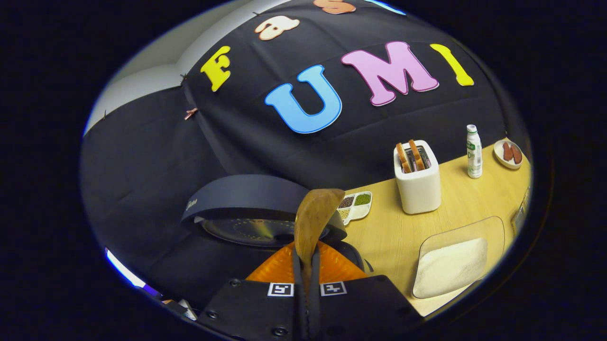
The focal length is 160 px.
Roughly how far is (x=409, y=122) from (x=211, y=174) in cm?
106.0

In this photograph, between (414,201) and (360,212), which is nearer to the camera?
(414,201)

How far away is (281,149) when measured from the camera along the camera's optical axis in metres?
0.71

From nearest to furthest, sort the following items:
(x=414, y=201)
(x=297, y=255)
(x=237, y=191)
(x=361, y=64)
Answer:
(x=297, y=255) < (x=237, y=191) < (x=414, y=201) < (x=361, y=64)

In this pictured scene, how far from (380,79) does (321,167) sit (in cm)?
53.7

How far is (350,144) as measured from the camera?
63.9 centimetres

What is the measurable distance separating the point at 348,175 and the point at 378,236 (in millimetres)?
383

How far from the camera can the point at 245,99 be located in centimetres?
61.5

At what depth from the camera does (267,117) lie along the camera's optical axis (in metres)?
0.66

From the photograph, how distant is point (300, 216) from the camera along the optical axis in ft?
0.35

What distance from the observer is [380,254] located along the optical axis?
328 mm

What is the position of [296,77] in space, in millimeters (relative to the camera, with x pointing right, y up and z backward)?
(-39, 467, -525)

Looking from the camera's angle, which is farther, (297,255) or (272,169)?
(272,169)

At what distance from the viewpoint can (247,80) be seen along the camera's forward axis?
54.9cm

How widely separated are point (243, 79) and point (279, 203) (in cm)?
73.8

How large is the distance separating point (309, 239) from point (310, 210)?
0.03 m

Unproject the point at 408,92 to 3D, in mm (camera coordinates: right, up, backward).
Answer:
(433, 390, -440)

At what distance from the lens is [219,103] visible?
2.147 feet

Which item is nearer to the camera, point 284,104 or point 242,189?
point 242,189

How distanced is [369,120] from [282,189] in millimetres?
587

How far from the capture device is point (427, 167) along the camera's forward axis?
1.030ft

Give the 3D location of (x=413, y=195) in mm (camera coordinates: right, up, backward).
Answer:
(300, -68, -339)

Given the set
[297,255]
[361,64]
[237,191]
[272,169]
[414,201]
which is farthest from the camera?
[272,169]
